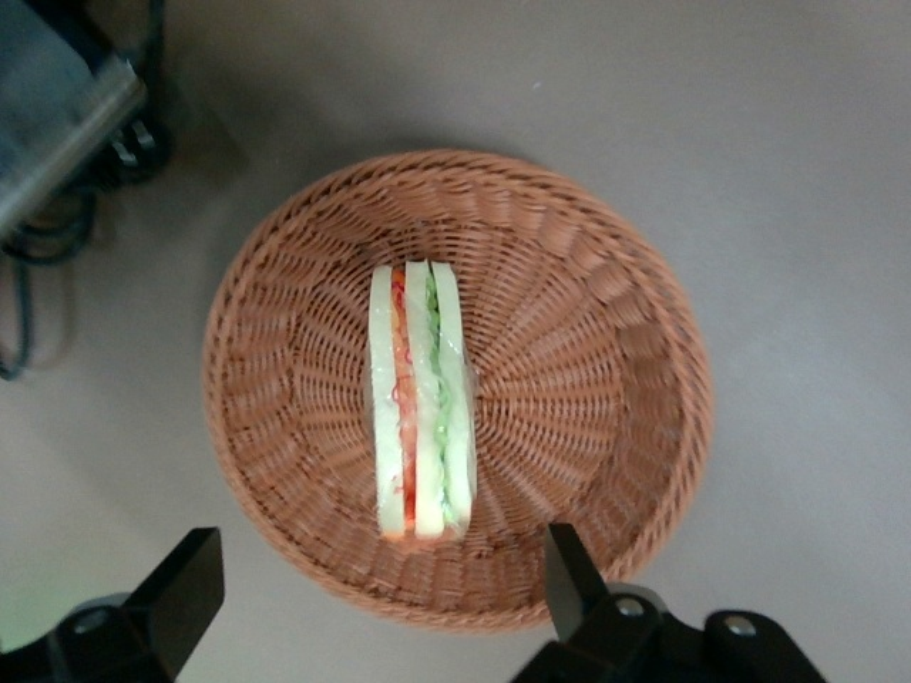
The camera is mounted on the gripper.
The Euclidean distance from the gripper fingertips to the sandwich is 11.3 centimetres.
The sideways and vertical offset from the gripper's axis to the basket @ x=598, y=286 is 9.5 centimetres right and 6.1 centimetres up.
